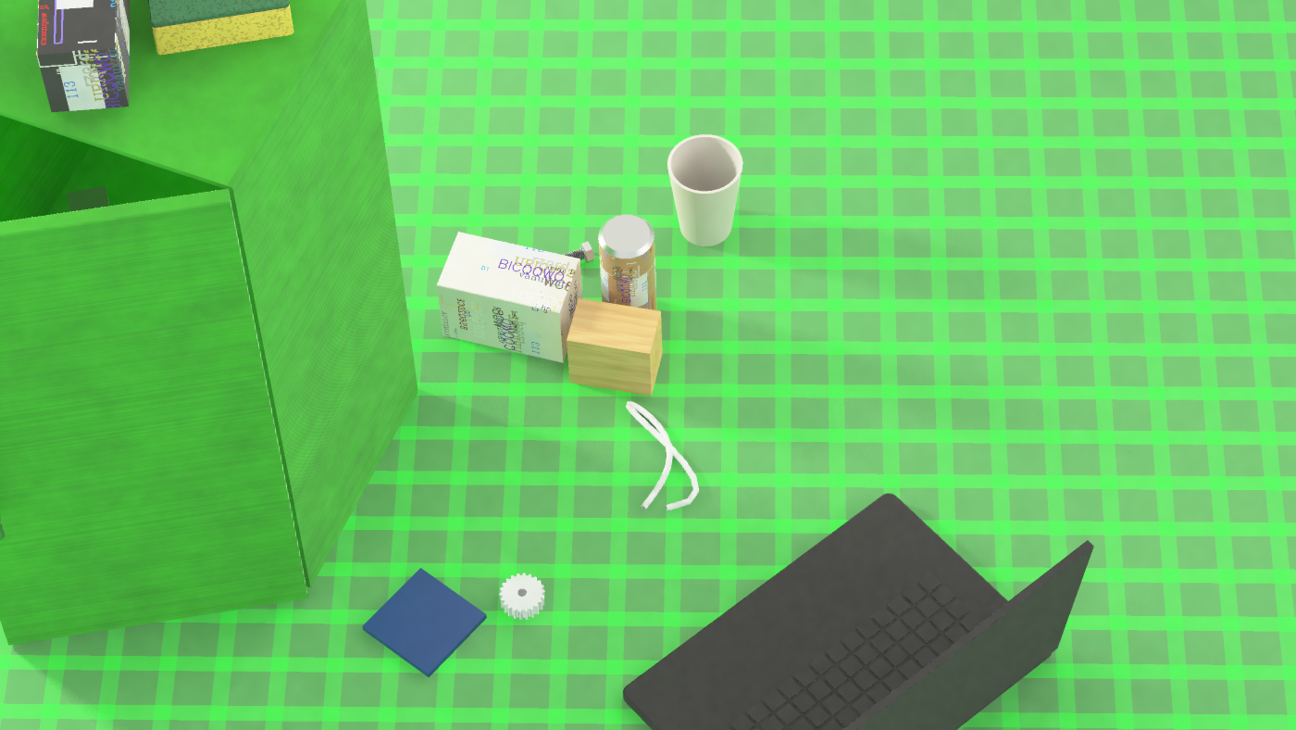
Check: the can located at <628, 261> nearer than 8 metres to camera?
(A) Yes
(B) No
(A) Yes
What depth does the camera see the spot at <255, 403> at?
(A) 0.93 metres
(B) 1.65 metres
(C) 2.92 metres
(C) 2.92 metres
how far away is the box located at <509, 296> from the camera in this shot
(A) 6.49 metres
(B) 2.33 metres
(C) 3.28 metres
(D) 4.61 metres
(C) 3.28 metres
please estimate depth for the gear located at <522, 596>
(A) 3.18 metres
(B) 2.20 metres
(A) 3.18 metres
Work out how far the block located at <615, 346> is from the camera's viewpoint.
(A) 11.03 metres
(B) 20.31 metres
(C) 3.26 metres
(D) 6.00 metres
(C) 3.26 metres
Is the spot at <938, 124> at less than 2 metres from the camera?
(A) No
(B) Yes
(A) No
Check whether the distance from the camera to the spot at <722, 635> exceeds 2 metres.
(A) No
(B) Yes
(B) Yes
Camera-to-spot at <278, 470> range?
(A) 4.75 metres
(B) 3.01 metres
(B) 3.01 metres
